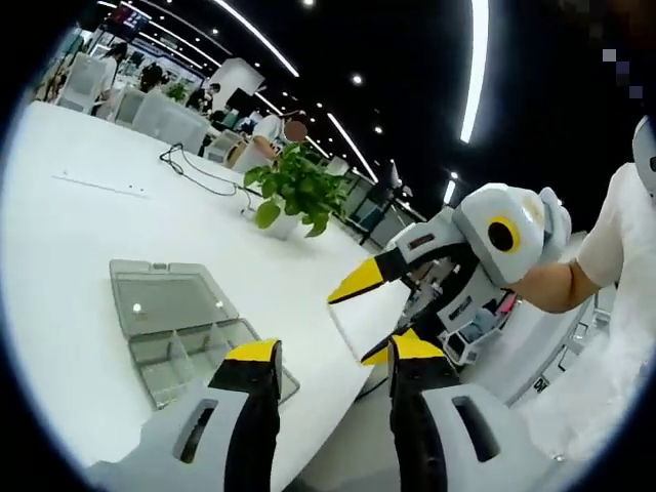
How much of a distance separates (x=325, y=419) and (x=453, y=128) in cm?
369.1

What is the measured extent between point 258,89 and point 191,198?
236.62 inches

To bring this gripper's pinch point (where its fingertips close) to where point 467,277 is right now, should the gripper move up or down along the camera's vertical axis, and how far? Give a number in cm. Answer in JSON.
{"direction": "up", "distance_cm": 3.2}

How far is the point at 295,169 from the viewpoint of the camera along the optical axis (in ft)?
2.135

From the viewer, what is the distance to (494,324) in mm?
1645

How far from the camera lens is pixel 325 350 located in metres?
0.377

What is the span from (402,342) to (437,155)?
4334 mm

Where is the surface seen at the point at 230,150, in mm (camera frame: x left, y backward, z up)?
(1459, -2615, 1350)

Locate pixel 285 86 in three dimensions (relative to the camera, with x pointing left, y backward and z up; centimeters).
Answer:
(120.1, -432.6, 403.5)

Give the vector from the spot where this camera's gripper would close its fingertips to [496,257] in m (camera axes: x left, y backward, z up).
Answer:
(-0.119, -0.012, 0.049)

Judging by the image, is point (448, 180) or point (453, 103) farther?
point (448, 180)

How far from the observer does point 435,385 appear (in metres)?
0.063

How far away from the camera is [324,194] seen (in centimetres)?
65.7

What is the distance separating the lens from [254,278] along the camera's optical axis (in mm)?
429

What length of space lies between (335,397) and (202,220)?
480 millimetres

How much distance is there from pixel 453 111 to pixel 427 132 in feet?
2.841

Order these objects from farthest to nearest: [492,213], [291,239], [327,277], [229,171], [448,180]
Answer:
[448,180]
[229,171]
[291,239]
[327,277]
[492,213]

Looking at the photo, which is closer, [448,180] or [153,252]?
[153,252]

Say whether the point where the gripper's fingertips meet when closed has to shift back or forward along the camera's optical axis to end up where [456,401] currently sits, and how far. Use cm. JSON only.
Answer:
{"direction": "back", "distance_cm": 6.2}

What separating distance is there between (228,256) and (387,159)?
5.189 metres

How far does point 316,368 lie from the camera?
1.034 feet

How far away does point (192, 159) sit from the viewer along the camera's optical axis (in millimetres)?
796

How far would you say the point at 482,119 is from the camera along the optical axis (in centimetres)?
200.7

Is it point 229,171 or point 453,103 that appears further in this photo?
point 453,103

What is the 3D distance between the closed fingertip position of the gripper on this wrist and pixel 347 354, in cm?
33.9

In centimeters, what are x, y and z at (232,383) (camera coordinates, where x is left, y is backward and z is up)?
(3.7, -6.1, -5.1)

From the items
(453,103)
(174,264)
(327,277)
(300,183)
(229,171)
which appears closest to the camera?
(174,264)
